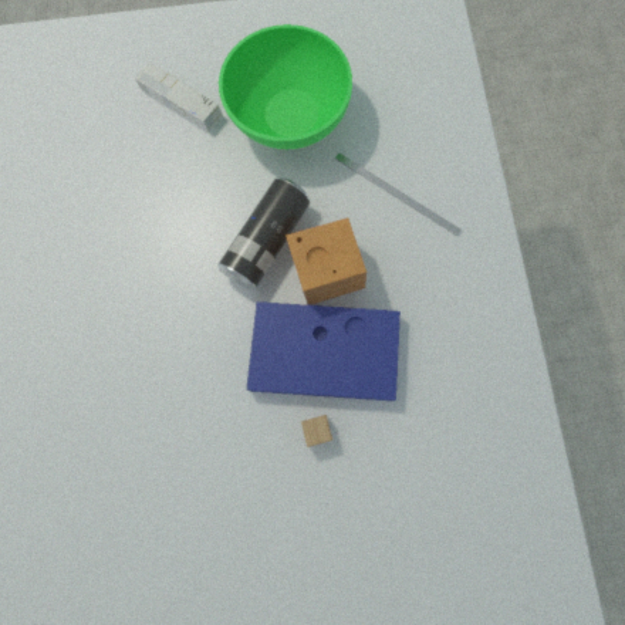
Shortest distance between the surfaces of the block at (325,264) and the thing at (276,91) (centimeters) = 10.9
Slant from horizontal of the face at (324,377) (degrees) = 0
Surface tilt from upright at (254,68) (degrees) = 33
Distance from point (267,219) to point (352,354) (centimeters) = 18.6
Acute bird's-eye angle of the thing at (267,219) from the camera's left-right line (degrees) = 59
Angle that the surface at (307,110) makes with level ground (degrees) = 0
